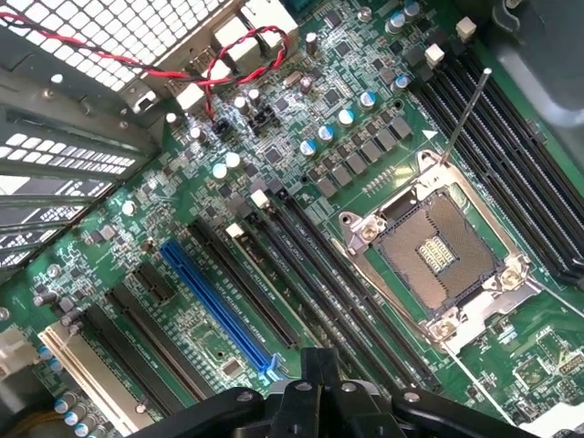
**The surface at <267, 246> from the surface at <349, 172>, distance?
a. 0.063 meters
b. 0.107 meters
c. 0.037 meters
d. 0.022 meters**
a. 0.063 meters

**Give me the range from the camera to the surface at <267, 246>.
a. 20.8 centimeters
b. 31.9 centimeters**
a. 20.8 centimeters

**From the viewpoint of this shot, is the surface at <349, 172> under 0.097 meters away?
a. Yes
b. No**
b. No

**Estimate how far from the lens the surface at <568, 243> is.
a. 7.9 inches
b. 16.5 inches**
a. 7.9 inches

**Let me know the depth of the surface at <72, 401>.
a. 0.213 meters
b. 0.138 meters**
a. 0.213 meters

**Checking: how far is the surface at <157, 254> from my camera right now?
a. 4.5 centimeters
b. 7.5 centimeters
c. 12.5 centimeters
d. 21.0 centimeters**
d. 21.0 centimeters

